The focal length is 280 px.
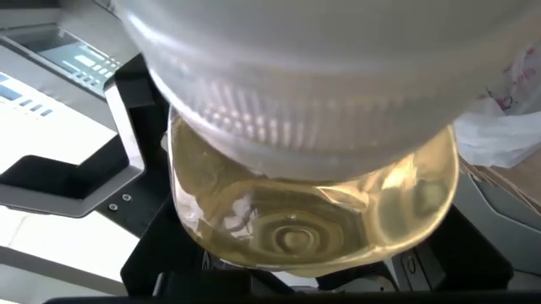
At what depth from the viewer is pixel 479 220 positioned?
105.5 centimetres

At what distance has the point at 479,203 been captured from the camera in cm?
108.2

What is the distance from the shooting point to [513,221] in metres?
0.960

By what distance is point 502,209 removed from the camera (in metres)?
1.003
